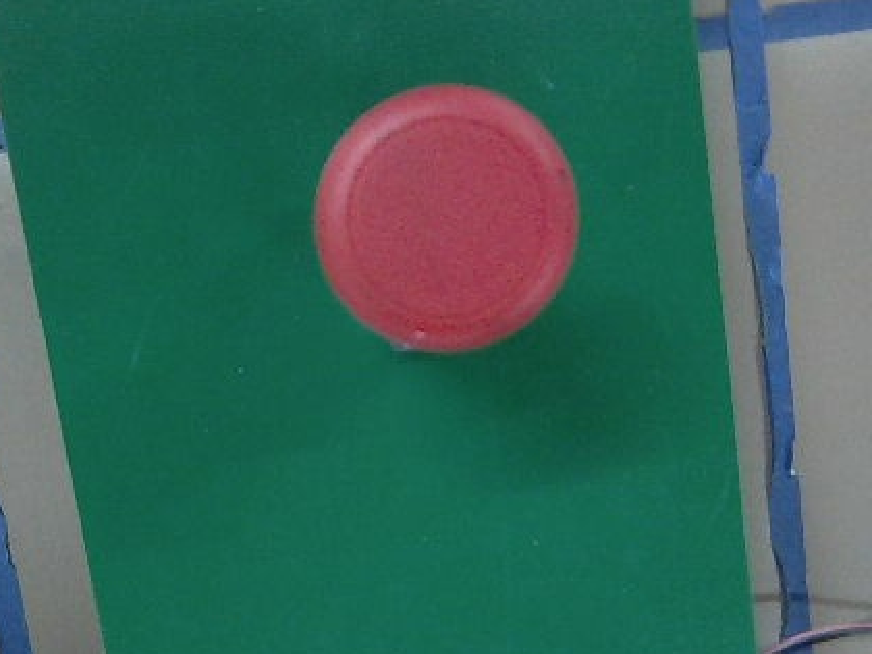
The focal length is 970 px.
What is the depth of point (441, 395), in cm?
21.8
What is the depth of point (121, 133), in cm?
20.6
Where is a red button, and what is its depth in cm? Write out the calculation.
Position in the image: (449, 210)
Edge pixels: (447, 86), (447, 351)
Span in the image = 351 − 86 = 265 px
Real span ≈ 4.8 cm
Distance = focal length × real span ÷ span in the image = 970 × 4.8 ÷ 265 = 17.6 cm
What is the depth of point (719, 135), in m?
0.28
